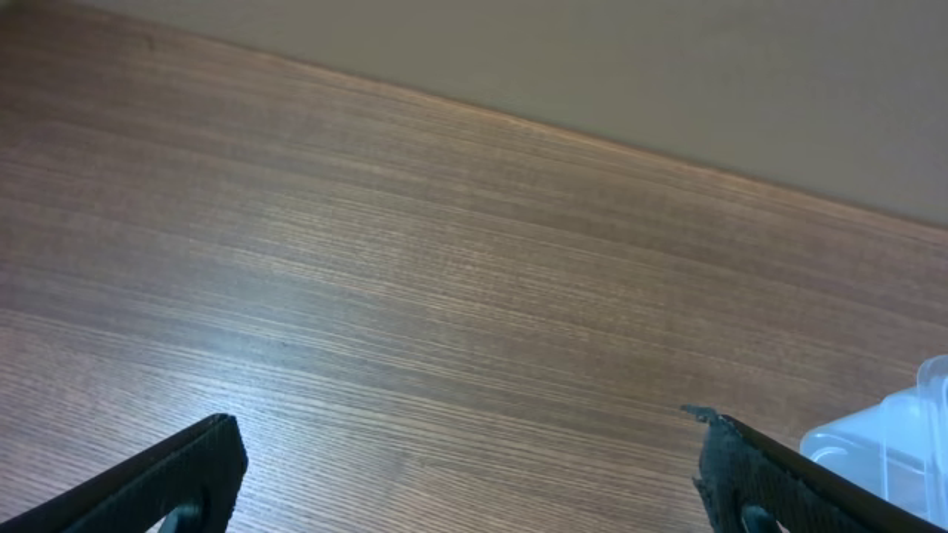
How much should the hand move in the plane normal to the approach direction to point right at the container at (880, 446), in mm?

240 millimetres right, 146 millimetres down.

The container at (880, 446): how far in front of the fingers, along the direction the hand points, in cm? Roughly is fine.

14 centimetres.

